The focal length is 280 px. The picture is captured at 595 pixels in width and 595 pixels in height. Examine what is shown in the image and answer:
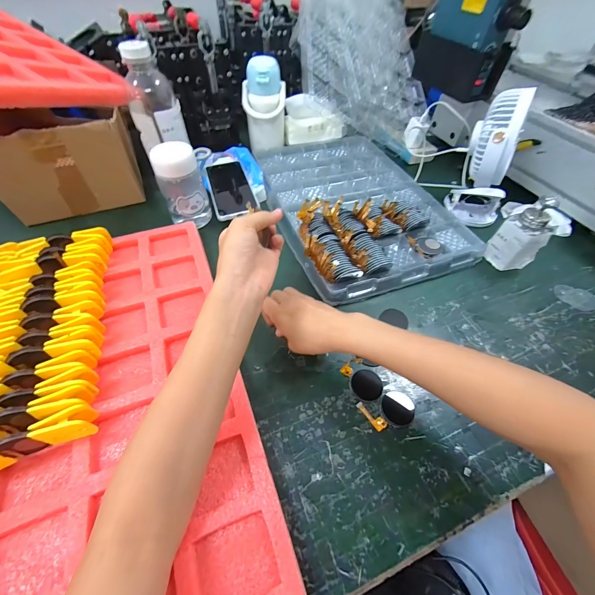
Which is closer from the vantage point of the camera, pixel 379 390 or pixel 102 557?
pixel 102 557

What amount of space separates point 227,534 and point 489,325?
419 millimetres

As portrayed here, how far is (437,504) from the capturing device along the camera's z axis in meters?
0.278

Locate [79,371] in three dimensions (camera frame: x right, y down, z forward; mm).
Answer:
(-225, 76, 283)

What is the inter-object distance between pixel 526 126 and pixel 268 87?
0.525 metres

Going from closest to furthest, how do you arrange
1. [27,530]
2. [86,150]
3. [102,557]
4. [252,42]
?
[102,557] → [27,530] → [86,150] → [252,42]

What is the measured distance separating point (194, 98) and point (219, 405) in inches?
25.92

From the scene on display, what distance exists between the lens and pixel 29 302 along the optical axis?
321 mm

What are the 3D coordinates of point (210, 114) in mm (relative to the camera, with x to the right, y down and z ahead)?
(-182, -384, 577)

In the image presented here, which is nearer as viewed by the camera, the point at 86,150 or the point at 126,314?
the point at 126,314

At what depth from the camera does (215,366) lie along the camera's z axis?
23.6 cm

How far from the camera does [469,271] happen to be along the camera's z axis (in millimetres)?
471

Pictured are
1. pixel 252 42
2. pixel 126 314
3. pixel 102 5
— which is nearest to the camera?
pixel 126 314

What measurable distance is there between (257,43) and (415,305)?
675 mm

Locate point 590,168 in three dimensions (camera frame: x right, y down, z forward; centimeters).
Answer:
(51.7, -22.7, 48.5)

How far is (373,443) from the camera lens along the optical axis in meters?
0.309

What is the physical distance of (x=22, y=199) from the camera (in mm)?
464

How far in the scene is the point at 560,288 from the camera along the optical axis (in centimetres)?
45.6

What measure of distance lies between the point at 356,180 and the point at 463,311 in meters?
0.348

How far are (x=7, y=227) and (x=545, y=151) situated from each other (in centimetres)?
113.8

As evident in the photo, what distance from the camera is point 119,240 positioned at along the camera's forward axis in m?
0.443

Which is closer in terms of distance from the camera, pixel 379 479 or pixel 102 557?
pixel 102 557

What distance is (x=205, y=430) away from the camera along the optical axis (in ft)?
0.771
